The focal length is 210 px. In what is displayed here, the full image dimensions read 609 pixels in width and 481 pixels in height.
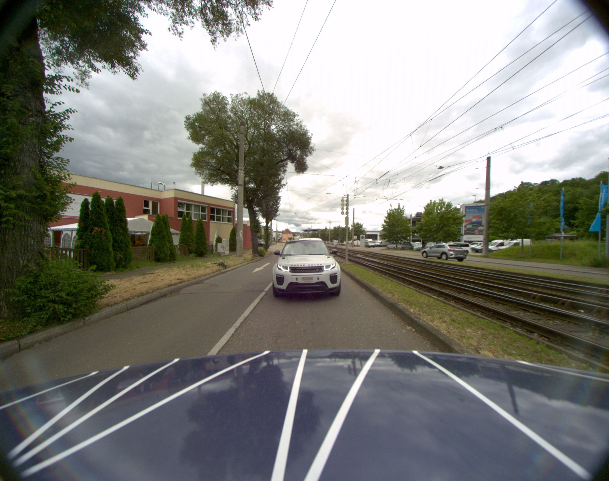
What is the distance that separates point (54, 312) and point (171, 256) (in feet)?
36.5

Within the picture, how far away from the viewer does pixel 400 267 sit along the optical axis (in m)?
13.2

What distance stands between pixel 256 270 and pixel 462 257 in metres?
16.4

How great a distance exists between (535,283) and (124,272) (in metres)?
18.3

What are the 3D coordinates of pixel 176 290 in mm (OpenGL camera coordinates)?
(-4357, -1610, -7207)

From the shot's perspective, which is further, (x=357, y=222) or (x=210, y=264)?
(x=357, y=222)

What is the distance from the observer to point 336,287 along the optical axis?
5.51 meters

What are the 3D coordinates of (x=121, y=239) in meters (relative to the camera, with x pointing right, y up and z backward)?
(-8.85, 0.14, -10.26)

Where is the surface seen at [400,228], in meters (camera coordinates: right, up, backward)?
(19.30, 2.88, -43.41)

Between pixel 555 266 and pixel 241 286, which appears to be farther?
pixel 555 266

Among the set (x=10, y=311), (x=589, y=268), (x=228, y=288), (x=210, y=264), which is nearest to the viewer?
(x=10, y=311)

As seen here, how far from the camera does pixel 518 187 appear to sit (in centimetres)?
2171

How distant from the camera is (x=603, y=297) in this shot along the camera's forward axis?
273 inches

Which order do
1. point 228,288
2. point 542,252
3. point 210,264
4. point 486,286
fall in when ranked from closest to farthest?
point 228,288
point 486,286
point 210,264
point 542,252

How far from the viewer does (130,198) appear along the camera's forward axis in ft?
71.1

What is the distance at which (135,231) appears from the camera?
15275 mm

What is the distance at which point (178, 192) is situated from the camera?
76.8ft

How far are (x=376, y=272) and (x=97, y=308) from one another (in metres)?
11.1

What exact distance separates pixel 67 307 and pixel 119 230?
808cm

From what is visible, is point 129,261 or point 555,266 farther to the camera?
point 555,266

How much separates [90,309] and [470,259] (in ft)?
72.1

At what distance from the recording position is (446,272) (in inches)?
460

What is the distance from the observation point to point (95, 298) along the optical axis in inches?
176
